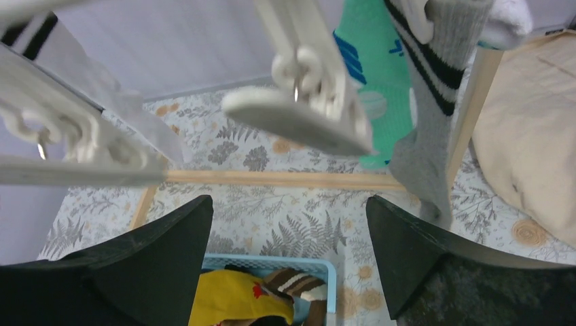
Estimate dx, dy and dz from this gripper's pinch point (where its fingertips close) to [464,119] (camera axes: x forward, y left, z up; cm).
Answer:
(13.6, -17.2, 6.5)

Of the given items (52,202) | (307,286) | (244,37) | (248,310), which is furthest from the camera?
(52,202)

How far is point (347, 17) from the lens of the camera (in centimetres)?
28.0

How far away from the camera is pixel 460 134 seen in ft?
1.014

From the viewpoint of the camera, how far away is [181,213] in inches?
4.48

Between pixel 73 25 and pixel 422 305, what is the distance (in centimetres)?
82.1

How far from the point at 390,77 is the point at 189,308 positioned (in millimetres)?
301

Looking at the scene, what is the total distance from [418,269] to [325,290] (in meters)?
0.364

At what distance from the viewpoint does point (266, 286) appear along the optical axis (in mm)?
429

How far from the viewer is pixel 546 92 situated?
42.7 centimetres

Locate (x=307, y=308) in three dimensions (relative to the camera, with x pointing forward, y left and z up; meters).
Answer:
(0.412, -0.023, -0.200)

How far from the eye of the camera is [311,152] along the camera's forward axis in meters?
0.578

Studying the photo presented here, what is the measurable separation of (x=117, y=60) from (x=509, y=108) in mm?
822

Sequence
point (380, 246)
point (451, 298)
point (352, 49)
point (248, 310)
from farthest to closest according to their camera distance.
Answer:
point (248, 310) > point (352, 49) > point (380, 246) > point (451, 298)

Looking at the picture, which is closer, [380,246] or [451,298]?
[451,298]

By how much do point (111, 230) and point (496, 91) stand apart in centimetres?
79.9

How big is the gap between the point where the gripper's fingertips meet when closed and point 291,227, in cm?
38.5

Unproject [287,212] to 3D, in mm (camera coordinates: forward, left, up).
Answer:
(537, 6, -85)

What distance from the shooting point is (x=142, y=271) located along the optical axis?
0.081m

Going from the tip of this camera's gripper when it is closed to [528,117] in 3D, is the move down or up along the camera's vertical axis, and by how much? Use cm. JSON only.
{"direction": "up", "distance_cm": 8.5}

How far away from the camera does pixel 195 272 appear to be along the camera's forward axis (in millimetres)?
123

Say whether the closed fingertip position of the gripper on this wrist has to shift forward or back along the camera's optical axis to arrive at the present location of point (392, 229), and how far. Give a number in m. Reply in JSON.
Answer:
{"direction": "back", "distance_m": 0.037}

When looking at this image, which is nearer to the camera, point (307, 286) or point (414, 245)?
point (414, 245)

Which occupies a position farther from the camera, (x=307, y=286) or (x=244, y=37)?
(x=244, y=37)

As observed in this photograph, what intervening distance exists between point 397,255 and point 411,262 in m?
0.013

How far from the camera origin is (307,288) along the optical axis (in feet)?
1.362

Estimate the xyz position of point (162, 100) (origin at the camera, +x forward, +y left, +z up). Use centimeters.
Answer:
(80.3, 35.2, 18.2)
